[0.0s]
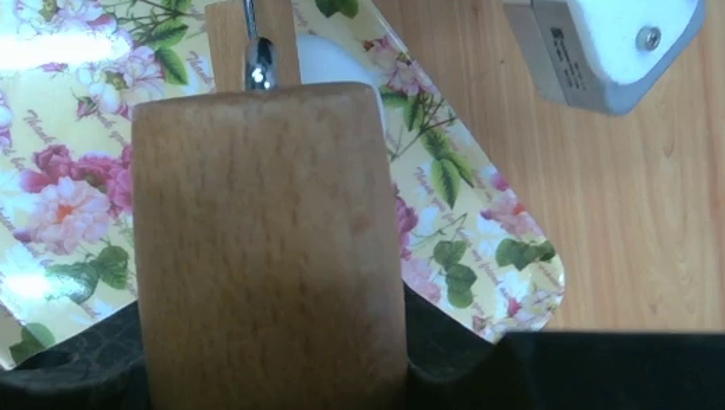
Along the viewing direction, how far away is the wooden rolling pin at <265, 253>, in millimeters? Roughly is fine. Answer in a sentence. Looking through the camera, the wooden rolling pin at <265, 253> is about 71 mm away.
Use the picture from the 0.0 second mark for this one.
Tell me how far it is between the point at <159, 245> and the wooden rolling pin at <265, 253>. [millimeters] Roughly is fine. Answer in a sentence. The distance of the point at <159, 245> from the wooden rolling pin at <265, 253> is about 14 mm.
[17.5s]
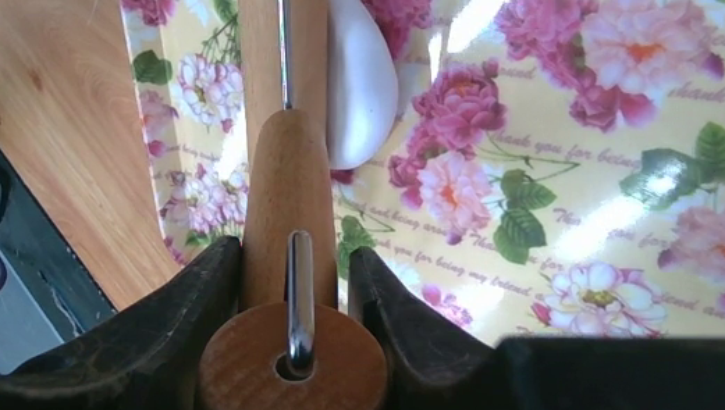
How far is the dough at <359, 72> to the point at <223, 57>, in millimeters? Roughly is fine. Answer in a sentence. The estimated distance from the point at <223, 57> to the dough at <359, 72> is 102 mm.
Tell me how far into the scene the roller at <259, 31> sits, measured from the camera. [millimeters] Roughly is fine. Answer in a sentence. The z-distance from the camera to the roller at <259, 31> is 180 mm.
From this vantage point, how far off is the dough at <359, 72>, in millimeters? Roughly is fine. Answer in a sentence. The dough at <359, 72> appears at a camera distance of 200 mm.
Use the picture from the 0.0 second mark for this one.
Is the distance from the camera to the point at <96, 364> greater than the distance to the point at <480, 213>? No
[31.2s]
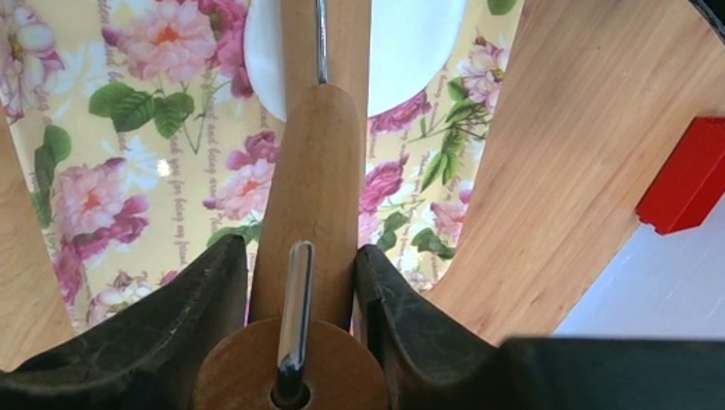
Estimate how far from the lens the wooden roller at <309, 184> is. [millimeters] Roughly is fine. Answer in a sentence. Measured from the camera, the wooden roller at <309, 184> is 144 mm away.
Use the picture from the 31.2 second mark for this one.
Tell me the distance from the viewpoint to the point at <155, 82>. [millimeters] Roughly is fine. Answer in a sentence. The depth at the point at <155, 82> is 204 mm.
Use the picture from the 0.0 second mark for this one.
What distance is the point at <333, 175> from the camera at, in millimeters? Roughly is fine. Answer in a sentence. The distance from the camera to the point at <333, 175> is 74 mm.
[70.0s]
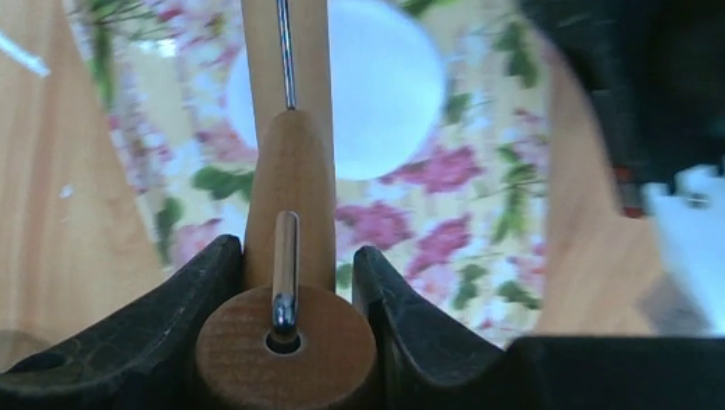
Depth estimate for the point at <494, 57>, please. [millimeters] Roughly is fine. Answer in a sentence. From the lens, the point at <494, 57> is about 312 mm away.
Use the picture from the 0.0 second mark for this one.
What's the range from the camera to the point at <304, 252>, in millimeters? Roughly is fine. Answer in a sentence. From where the picture was taken, the point at <304, 252> is about 72 mm away.
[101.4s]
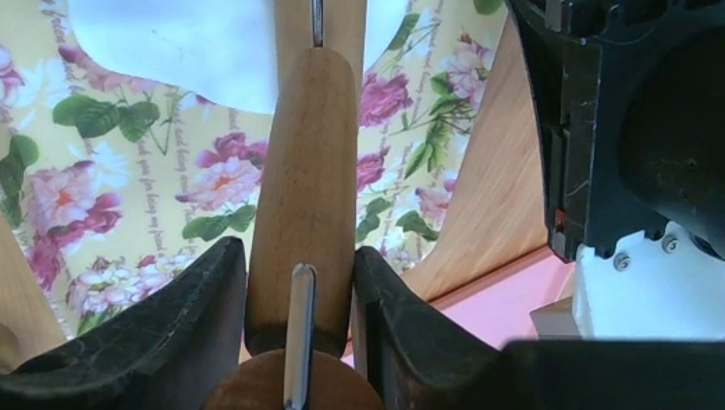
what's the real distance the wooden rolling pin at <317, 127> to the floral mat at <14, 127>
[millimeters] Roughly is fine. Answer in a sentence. Measured point to point, the wooden rolling pin at <317, 127> and the floral mat at <14, 127> are 116 mm apart.
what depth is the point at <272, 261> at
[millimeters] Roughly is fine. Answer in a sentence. The z-distance from the camera to the point at <272, 261> is 131 mm.
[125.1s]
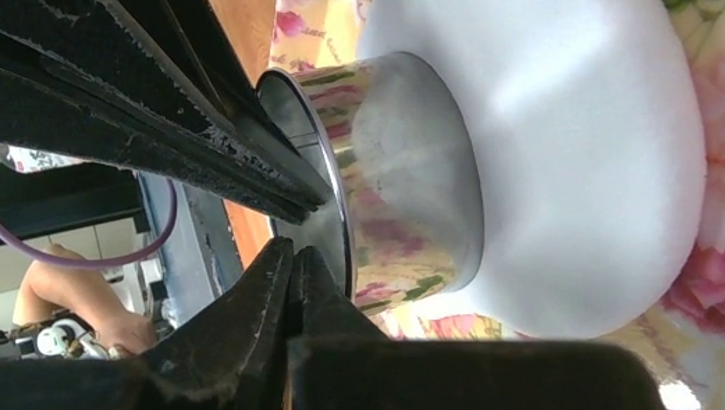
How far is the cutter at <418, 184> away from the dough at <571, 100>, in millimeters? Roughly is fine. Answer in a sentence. The 3D distance between the cutter at <418, 184> and the dough at <571, 100> comes to 39 mm.
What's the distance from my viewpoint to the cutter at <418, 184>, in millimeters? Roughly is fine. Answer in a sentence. The cutter at <418, 184> lies at roughly 128 mm from the camera.
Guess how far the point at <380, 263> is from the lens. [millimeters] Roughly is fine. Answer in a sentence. In camera coordinates, the point at <380, 263> has a depth of 128 mm.
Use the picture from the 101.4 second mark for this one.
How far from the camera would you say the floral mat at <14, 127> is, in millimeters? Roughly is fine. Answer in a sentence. Looking through the camera, the floral mat at <14, 127> is about 198 mm away.
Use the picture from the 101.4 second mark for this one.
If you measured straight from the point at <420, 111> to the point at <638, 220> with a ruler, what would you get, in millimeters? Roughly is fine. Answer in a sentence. The 3D distance between the point at <420, 111> and the point at <638, 220> comes to 130 mm.
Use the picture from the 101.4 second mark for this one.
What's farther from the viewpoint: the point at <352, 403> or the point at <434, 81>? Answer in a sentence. Between the point at <352, 403> and the point at <434, 81>, the object deeper in the scene is the point at <434, 81>.
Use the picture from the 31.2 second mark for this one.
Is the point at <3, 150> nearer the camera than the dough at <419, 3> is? Yes
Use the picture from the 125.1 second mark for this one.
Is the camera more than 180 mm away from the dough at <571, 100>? No
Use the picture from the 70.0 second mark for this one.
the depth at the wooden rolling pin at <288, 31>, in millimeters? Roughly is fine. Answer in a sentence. The wooden rolling pin at <288, 31> has a depth from the camera of 178 mm.
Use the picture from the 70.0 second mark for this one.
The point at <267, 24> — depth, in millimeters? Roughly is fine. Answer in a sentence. The point at <267, 24> is at a depth of 178 mm.
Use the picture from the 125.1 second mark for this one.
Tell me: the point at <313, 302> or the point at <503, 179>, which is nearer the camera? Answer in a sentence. Between the point at <313, 302> and the point at <503, 179>, the one closer to the camera is the point at <313, 302>.
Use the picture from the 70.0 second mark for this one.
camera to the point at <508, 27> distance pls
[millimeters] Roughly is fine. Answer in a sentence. The point at <508, 27> sits 306 mm from the camera.
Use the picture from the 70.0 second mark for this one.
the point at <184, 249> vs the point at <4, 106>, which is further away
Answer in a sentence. Between the point at <184, 249> and the point at <4, 106>, the object deeper in the scene is the point at <184, 249>.
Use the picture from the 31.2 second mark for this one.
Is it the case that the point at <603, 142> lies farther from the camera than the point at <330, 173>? Yes
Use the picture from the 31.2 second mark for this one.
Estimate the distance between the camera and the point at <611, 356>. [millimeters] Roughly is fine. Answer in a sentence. From the lens, the point at <611, 356> is about 36 mm away.
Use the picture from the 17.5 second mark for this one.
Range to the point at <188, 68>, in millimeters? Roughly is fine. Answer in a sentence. The distance from the camera to the point at <188, 68> is 294 mm.
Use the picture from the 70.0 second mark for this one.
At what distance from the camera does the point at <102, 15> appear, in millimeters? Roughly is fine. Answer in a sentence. As far as I can tell, the point at <102, 15> is 242 mm from the camera.
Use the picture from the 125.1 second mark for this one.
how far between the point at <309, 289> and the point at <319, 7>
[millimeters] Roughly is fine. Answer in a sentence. The distance from the point at <309, 289> to the point at <319, 7> is 124 mm.
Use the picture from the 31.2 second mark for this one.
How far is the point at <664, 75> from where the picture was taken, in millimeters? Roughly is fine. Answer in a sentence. The point at <664, 75> lies at roughly 425 mm from the camera.
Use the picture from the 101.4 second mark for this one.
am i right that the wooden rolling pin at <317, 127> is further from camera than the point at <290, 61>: No
